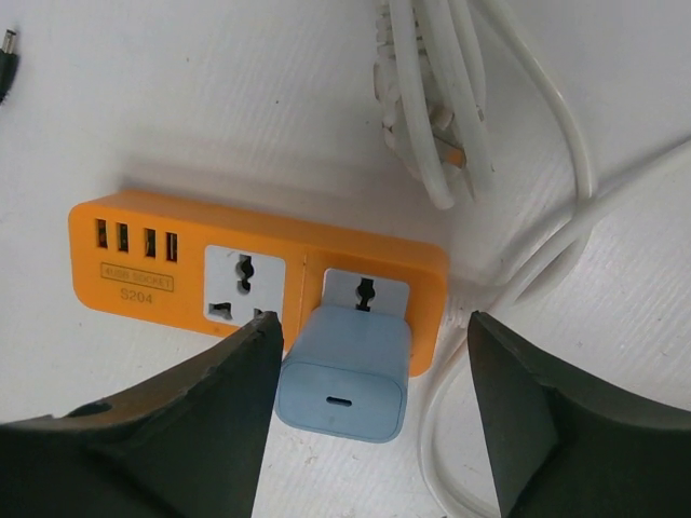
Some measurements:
Give the lateral move that would center the gripper on the light blue charger plug. I need it in cm. 1.0 cm left
Looking at the gripper, is the orange rectangular plastic power strip off to its left or its right? Left
What advance is still needed to bring the fingertips level with the orange rectangular plastic power strip, in cm? 4.7 cm
